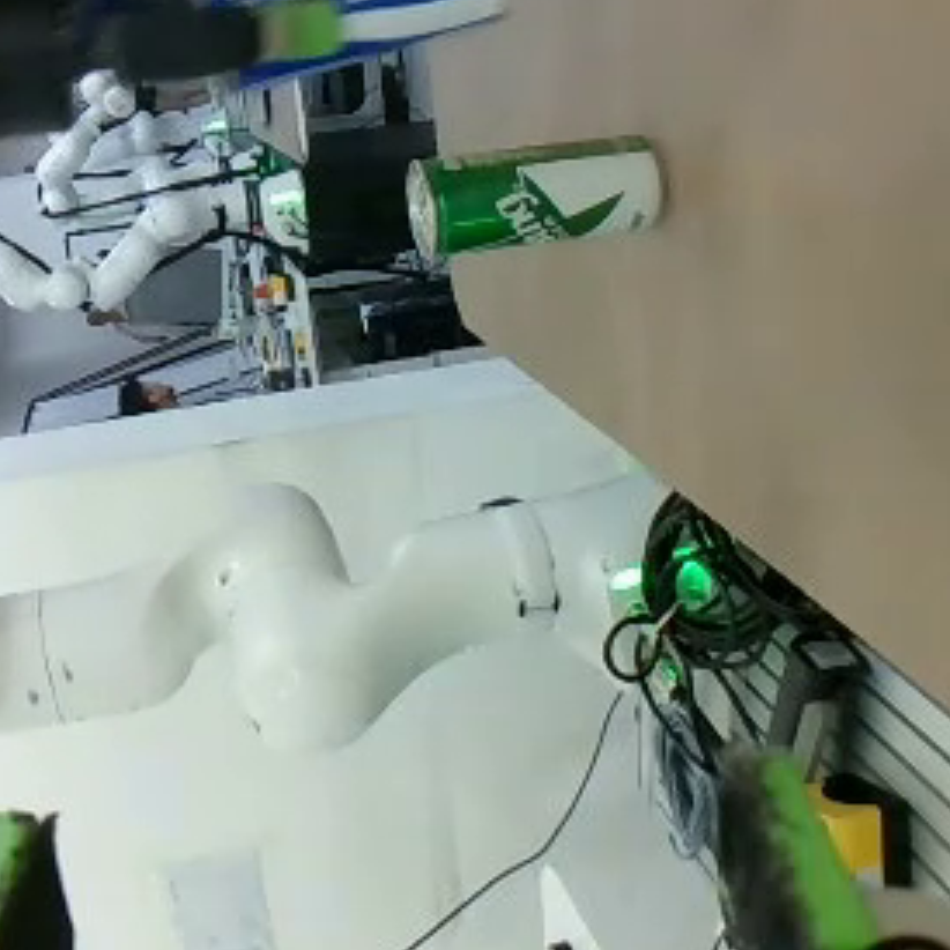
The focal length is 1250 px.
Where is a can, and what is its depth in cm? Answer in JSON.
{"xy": [570, 192], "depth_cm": 64.2}
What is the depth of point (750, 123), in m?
0.55
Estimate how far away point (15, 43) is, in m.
0.47
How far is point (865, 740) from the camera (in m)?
0.80
